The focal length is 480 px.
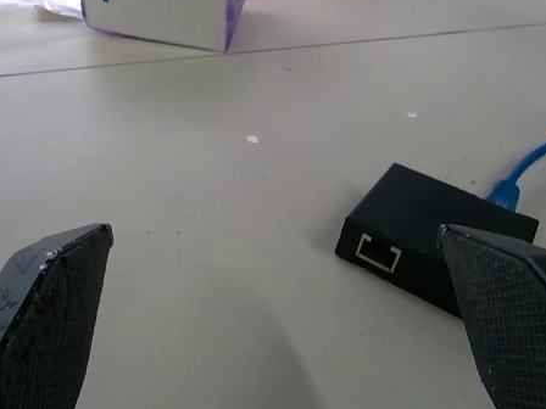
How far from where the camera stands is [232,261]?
0.156 meters

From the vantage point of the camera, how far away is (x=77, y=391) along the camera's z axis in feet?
0.252

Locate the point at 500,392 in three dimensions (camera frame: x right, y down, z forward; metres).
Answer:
(0.037, 0.031, 0.081)

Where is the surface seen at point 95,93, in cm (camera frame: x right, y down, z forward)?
(-8.6, -5.4, 22.6)

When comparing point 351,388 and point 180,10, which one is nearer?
point 351,388

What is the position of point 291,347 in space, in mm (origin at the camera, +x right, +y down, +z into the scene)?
(5, 40, 134)

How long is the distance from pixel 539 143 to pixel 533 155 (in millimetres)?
20

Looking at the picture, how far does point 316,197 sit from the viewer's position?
191 mm

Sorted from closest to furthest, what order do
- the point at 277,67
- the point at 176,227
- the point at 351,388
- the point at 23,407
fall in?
the point at 23,407, the point at 351,388, the point at 176,227, the point at 277,67

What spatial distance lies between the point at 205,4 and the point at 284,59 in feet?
0.195

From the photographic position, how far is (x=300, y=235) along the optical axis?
172 mm

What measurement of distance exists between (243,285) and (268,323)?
15mm

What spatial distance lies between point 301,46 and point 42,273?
0.269 meters

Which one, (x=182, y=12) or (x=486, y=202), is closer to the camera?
(x=486, y=202)

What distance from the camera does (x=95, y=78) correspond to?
0.238m

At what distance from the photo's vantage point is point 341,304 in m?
0.151

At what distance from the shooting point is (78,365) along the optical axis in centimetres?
7.8

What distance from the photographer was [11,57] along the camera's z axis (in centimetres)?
24.0

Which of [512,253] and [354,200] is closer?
[512,253]

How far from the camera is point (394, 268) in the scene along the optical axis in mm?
158

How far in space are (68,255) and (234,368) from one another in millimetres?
63

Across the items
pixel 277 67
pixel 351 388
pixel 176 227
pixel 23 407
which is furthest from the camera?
pixel 277 67

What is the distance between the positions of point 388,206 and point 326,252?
1.03 inches
